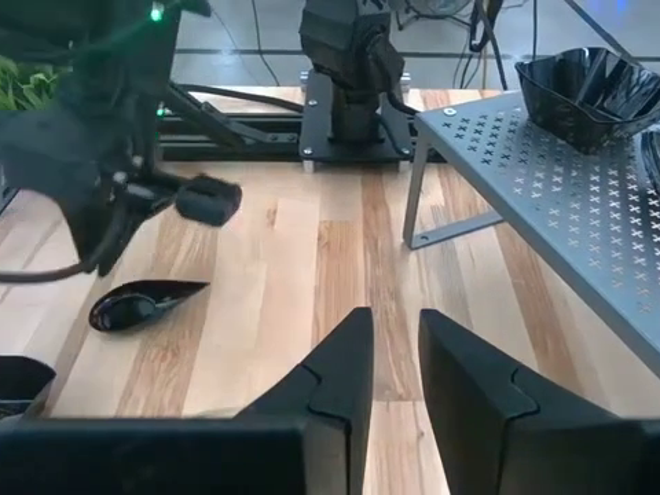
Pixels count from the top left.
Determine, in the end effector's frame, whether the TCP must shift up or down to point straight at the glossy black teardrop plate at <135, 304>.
down
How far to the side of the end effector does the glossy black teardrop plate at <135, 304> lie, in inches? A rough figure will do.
left: 7
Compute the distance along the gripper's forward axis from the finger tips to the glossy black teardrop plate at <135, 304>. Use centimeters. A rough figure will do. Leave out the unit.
22
